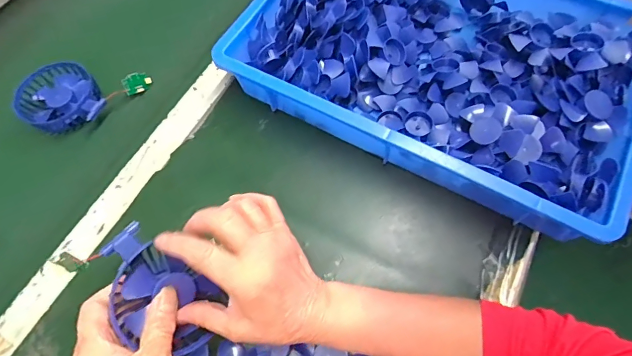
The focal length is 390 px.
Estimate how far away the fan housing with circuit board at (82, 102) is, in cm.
50.0
